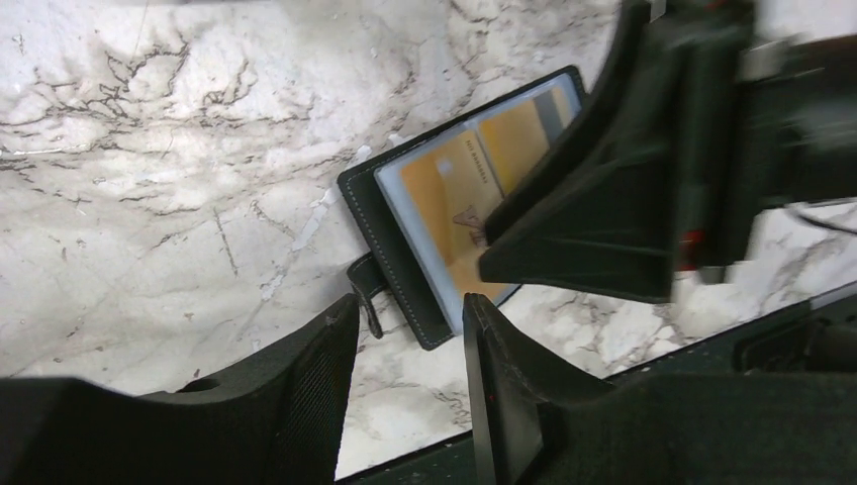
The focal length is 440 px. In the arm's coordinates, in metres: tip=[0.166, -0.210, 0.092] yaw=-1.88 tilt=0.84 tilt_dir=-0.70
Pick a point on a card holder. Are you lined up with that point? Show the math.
Card holder: pixel (385, 268)
Where the gripper would land if it went straight down: (354, 268)
Error right in the image ≈ 0.015 m
Error up in the image ≈ 0.000 m
Image right, in the arm's axes = (cos(yaw), sin(yaw)) = (cos(-1.88), sin(-1.88)) = (-0.304, -0.953)
Image up, in the arm's axes = (-sin(yaw), cos(yaw)) = (0.953, -0.304)
Move = error right · image right + error up · image up = 0.015 · (-0.304, -0.953) + 0.000 · (0.953, -0.304) = (-0.005, -0.014) m
New position = tip + move = (0.166, -0.210) + (-0.005, -0.014) = (0.161, -0.224) m
Length of the move = √((-0.005)² + (-0.014)²) = 0.015 m
Lined up (within 0.02 m)? 0.015 < 0.02, so yes
